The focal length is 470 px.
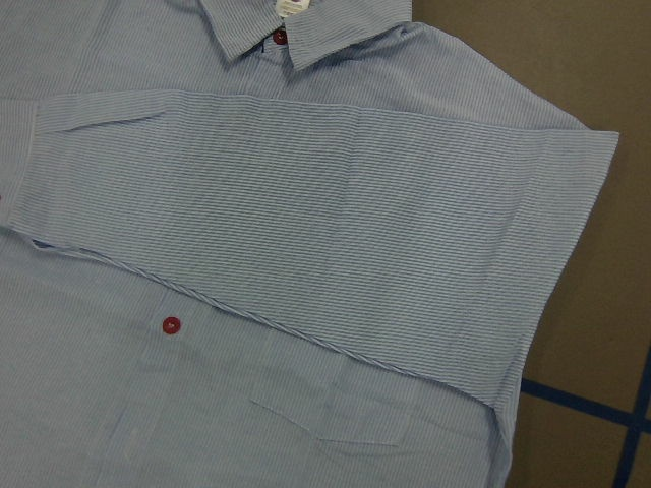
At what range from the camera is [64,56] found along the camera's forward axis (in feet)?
1.238

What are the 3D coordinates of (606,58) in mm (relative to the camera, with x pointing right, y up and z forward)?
(225, 148, 376)

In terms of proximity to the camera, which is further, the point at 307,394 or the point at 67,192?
the point at 67,192

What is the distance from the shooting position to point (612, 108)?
371 millimetres

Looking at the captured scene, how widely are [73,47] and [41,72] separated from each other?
0.033m

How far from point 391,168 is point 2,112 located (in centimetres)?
31.0

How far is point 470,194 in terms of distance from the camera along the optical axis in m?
0.359

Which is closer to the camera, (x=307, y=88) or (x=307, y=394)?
(x=307, y=394)

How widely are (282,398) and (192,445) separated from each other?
0.241 feet

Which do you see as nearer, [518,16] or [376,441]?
[376,441]

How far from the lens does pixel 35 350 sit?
349 millimetres

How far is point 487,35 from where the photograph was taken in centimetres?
38.0

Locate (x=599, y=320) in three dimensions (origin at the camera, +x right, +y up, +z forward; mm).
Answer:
(203, -58, 350)

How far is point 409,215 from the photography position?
1.170ft

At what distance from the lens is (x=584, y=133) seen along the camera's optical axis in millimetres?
360

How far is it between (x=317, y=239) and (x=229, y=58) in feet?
0.517

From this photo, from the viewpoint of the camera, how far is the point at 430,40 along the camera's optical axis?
0.376 meters

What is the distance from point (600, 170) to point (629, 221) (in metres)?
0.046

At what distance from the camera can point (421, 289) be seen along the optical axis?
35.0 cm

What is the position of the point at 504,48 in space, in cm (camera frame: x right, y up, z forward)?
(14.3, 15.7, 37.8)

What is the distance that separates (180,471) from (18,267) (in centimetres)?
19.2
